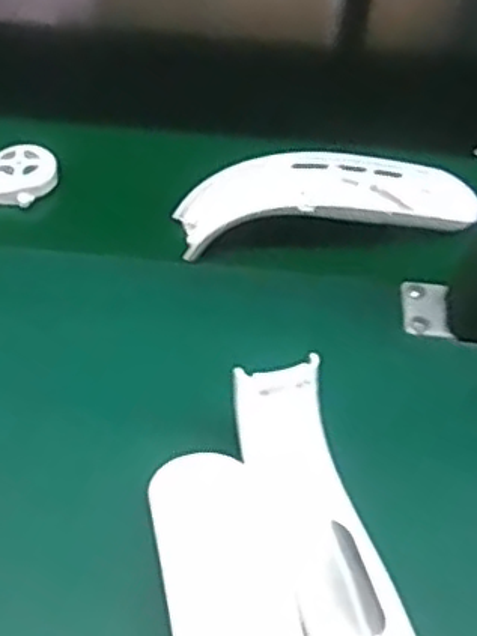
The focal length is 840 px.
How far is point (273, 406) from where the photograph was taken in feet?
1.363

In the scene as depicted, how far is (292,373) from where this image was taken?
415mm

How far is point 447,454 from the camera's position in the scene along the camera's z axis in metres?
0.492

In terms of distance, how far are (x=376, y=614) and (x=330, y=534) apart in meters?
0.041

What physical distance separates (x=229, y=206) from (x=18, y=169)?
0.489 ft

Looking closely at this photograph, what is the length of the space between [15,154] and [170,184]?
0.362ft

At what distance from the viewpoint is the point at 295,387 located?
0.416 m

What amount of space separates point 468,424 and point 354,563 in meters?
0.133

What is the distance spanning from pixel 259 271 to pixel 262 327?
0.047m

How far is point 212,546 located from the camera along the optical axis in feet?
1.274

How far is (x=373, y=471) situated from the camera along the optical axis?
0.503 m

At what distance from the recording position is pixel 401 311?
51.9cm

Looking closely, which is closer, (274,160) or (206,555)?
(206,555)

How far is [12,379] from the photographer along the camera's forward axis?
472mm

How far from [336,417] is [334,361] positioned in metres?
0.033

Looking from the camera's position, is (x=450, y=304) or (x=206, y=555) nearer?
(x=206, y=555)

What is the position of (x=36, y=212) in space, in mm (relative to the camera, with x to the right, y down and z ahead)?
(-136, -71, 560)

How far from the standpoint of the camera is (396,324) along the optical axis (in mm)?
513

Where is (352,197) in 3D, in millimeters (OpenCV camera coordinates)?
(74, -79, 552)

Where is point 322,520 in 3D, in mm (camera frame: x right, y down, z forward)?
(40, 96, 406)

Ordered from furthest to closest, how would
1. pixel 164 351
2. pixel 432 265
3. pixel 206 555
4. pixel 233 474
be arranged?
pixel 432 265 > pixel 164 351 > pixel 233 474 > pixel 206 555

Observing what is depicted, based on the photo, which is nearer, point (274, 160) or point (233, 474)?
point (233, 474)

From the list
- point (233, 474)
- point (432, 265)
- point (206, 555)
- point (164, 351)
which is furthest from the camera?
point (432, 265)
